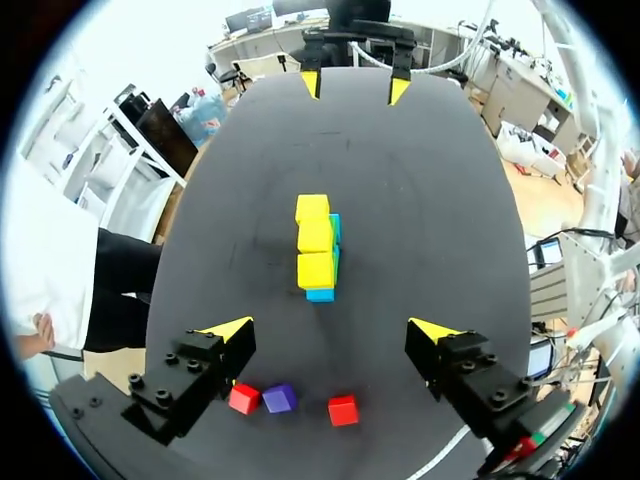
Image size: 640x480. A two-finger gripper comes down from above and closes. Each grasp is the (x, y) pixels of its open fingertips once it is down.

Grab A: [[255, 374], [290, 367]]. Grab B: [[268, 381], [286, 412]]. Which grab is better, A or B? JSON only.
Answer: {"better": "B", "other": "misses"}

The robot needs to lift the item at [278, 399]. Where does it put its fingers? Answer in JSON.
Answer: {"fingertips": [[277, 378], [289, 412]]}

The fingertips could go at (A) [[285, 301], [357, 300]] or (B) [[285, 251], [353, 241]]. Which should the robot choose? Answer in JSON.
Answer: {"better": "B", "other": "off_balance"}

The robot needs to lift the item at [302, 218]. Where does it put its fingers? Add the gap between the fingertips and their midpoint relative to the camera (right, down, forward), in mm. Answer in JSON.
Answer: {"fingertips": [[294, 250], [344, 244]], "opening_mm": 56, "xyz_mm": [-11, 3, 231]}

